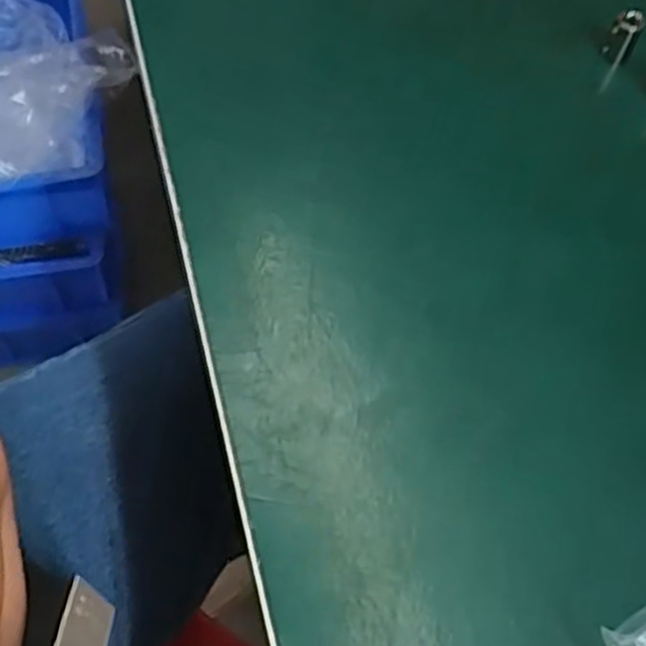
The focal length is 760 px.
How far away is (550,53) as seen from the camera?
0.276 m

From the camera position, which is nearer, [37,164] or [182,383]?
[182,383]

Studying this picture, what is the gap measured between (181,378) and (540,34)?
247 millimetres

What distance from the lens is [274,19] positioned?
30.7cm

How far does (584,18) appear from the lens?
0.940 feet

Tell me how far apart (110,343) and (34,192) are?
1.353 ft

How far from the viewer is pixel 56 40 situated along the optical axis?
0.853 m

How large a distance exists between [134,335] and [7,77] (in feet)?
1.538

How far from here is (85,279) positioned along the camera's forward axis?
2.822 feet

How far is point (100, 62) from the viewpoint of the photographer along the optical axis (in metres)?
0.804

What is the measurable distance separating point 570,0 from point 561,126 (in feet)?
0.215

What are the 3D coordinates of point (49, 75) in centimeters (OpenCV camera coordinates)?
(-28.5, -25.8, 78.3)

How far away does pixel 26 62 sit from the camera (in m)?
0.779

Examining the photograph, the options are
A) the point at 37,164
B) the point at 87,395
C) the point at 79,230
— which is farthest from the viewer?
the point at 79,230

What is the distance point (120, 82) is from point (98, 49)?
0.186 ft

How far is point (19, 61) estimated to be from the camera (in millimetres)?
780

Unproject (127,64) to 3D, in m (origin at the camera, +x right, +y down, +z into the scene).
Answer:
(-0.211, -0.278, 0.808)

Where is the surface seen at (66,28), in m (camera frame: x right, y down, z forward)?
(-0.294, -0.339, 0.860)

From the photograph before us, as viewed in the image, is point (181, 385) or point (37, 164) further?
point (37, 164)

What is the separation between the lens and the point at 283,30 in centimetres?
30.4

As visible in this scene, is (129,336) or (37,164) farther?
(37,164)

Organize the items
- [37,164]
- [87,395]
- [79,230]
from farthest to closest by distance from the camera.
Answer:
[79,230]
[37,164]
[87,395]
